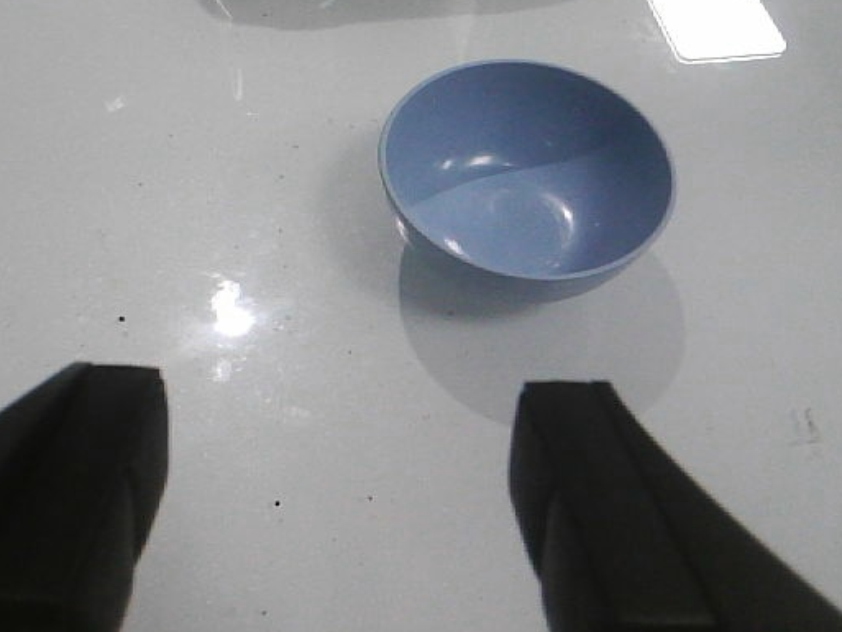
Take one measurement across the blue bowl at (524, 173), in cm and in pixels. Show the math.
True span: about 13.4 cm
Edge pixels: (394, 111), (656, 237)
Span in the image = sqrt((656 - 394)^2 + (237 - 111)^2) = 291 px
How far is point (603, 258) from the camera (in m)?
0.377
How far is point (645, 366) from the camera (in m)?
0.368
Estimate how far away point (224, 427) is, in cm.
34.9
